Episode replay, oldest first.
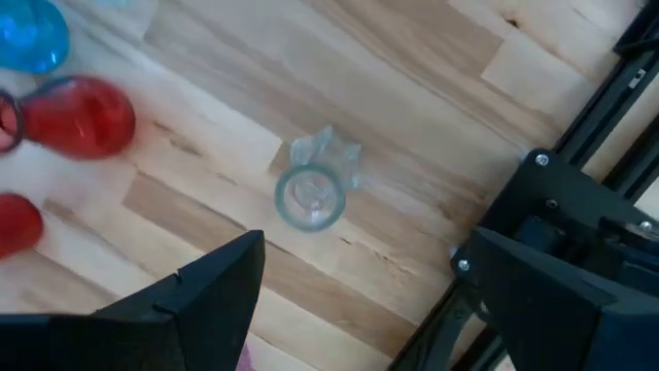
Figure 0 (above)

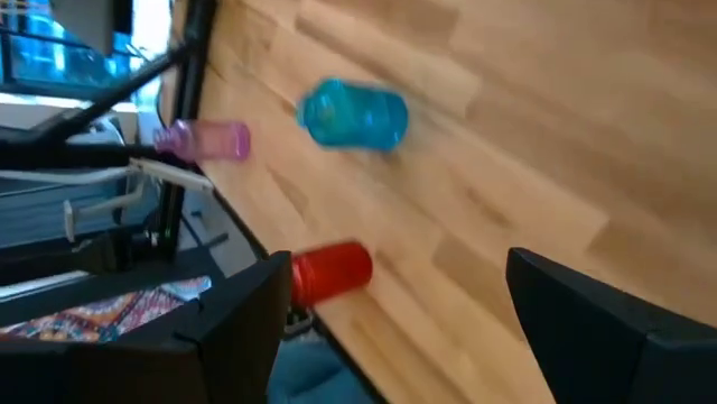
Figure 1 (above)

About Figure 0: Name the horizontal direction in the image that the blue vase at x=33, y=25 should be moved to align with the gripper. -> Right.
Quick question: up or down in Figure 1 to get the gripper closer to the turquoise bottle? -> Up.
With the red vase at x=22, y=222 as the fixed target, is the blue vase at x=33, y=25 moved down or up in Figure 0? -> Down.
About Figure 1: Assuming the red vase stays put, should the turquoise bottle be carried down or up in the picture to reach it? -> Down.
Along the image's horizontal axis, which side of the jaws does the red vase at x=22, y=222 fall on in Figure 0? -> Left.
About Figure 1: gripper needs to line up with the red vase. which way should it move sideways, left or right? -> Left.
